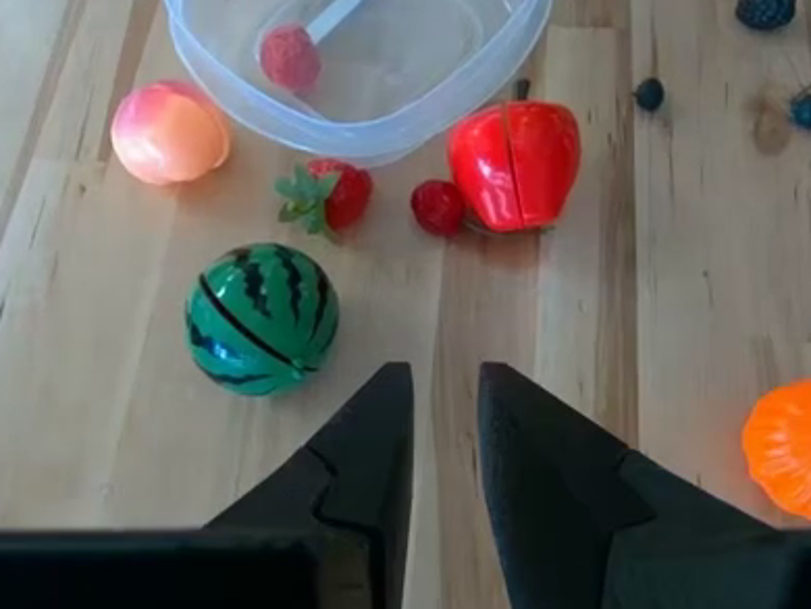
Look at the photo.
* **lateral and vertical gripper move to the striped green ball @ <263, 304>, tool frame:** left by 6.0 centimetres, down by 3.8 centimetres
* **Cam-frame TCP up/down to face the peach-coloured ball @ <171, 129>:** up
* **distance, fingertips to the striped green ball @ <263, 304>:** 15.4 centimetres
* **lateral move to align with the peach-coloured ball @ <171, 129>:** left by 11.4 centimetres
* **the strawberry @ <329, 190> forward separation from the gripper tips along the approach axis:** 20.2 centimetres
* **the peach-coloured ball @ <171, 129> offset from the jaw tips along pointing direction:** 21.7 centimetres
